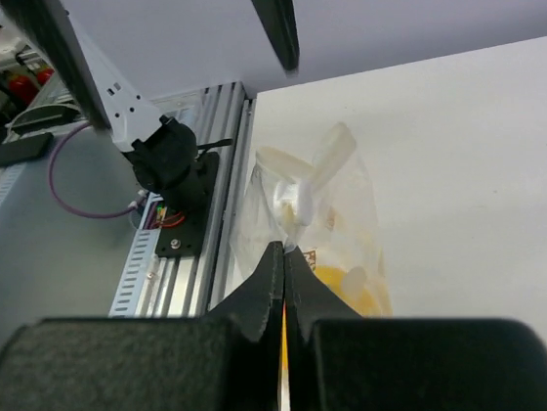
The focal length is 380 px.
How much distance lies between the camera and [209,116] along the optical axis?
738mm

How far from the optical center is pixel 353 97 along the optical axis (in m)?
0.65

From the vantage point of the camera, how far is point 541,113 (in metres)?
0.52

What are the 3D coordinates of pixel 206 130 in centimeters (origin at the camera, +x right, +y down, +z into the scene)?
(-12.3, -13.9, 71.3)

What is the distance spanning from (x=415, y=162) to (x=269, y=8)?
0.43 meters

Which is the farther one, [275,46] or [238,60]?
[238,60]

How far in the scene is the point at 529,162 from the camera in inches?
18.67

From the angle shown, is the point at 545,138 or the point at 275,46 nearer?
the point at 275,46

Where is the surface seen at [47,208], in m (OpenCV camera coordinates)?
(-0.408, 0.006, 0.702)

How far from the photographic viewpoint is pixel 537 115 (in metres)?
0.52

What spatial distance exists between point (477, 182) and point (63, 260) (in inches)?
24.26

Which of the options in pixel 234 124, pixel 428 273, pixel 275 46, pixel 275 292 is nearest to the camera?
pixel 275 292

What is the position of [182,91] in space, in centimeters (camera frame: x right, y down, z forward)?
(-19.4, -24.2, 81.9)

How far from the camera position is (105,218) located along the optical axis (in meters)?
0.64

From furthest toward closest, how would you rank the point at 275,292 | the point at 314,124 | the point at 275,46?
the point at 314,124, the point at 275,46, the point at 275,292

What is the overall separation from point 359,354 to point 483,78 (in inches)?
26.87

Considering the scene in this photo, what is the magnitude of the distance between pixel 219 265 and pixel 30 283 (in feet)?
1.03

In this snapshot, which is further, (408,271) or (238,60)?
(238,60)

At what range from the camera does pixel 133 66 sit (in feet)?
2.55

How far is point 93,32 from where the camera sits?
725 mm

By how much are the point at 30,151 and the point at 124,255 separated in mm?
426

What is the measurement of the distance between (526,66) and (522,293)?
397mm

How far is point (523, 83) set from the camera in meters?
0.56
